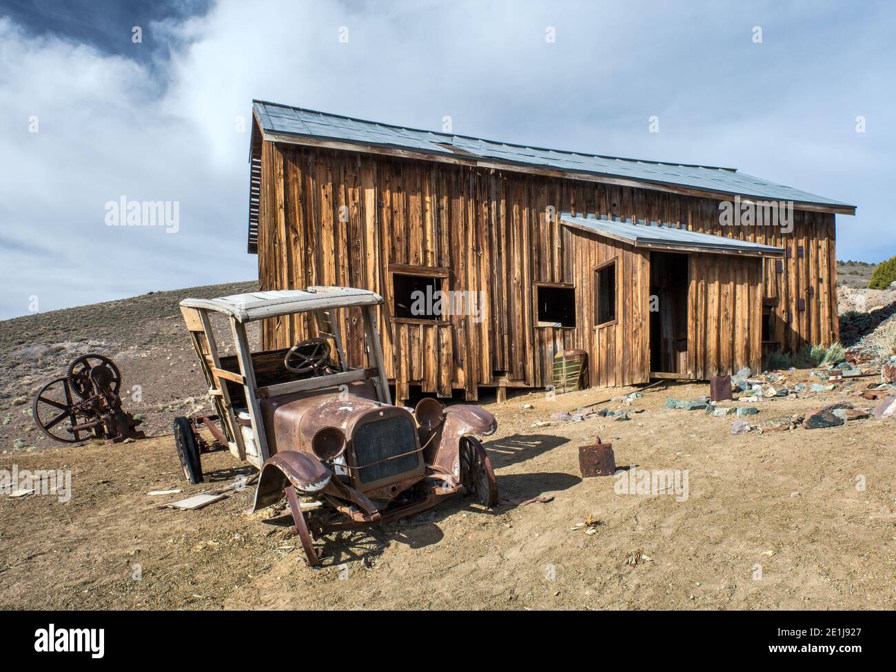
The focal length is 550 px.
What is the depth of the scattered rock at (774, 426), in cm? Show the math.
Edges: (758, 429), (794, 423)
True span: about 41.3 cm
Span in the image = sqrt((794 - 758)^2 + (429 - 423)^2) = 36 px
Distance = focal length * true span / span in the image = 550 * 41.3 / 36 = 631.0 cm
